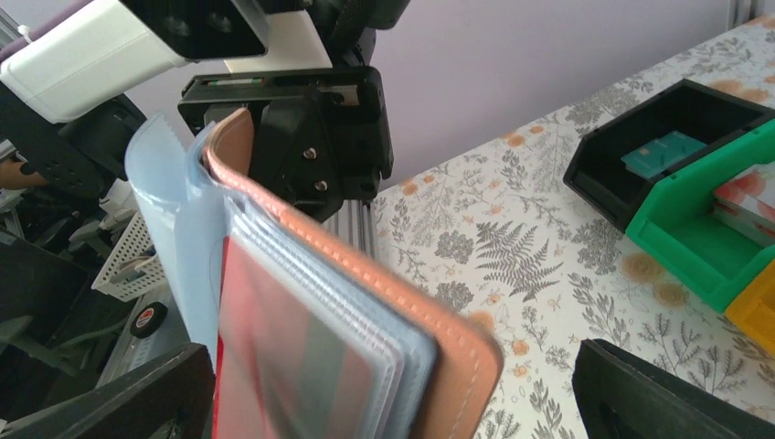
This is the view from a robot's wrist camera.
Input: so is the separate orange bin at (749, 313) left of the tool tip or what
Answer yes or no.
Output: No.
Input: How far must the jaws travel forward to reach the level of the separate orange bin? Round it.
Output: 8 inches.
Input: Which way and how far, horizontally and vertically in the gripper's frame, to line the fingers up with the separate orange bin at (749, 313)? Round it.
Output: 12 inches right, 5 inches down.
